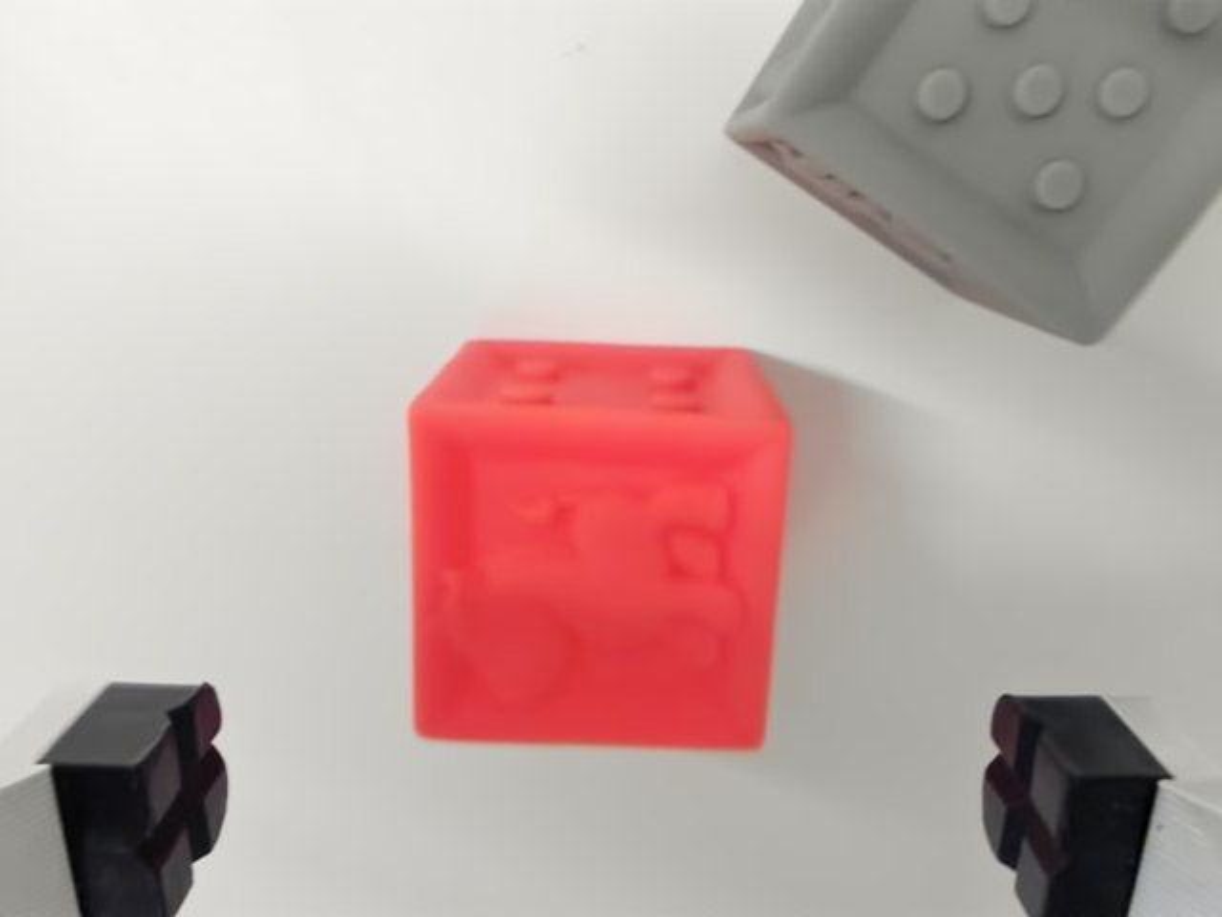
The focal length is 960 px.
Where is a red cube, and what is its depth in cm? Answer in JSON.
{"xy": [600, 486], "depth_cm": 13.9}
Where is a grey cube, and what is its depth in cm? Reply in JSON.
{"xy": [1028, 144], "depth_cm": 12.7}
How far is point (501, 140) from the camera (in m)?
0.174
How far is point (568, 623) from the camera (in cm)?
14.4
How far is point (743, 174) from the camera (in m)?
0.176
